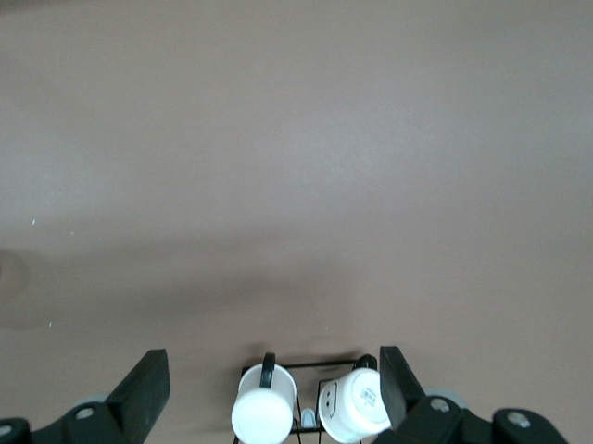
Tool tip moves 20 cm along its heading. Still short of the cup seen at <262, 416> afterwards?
yes

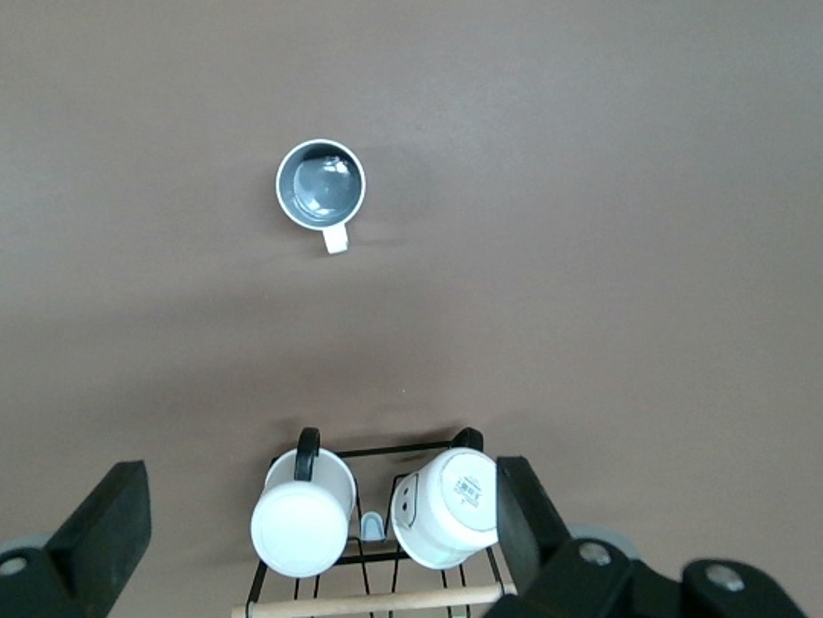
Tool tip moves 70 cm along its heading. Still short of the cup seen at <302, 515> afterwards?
no

